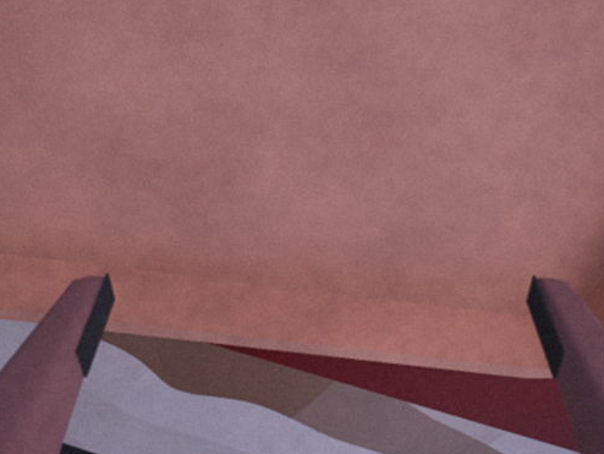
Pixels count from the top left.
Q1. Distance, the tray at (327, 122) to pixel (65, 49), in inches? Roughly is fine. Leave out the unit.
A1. 4

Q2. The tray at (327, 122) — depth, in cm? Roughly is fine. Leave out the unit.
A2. 24

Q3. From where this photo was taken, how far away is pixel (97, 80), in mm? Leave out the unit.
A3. 231

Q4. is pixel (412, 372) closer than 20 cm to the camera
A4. no

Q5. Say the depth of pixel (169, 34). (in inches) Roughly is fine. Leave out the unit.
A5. 9

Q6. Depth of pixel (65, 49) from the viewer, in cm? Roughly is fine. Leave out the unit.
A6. 22

